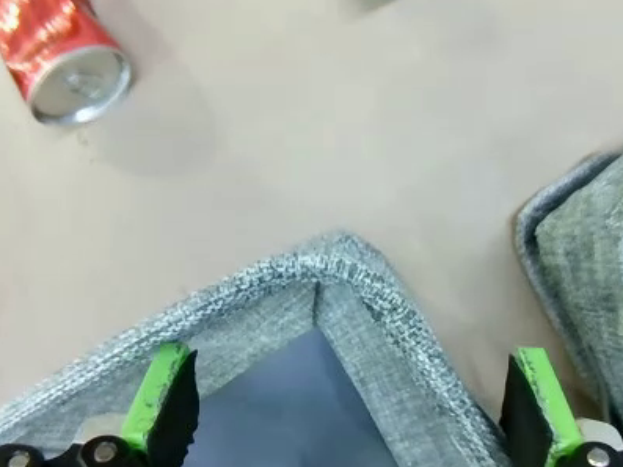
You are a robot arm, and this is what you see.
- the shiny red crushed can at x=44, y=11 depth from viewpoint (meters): 0.230
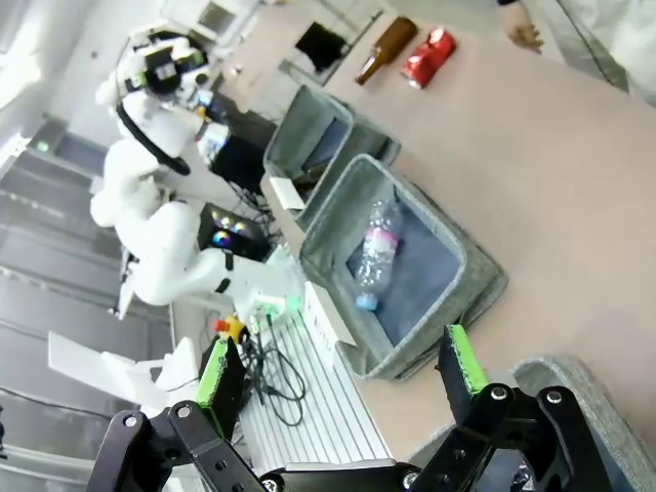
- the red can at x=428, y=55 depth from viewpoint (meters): 0.703
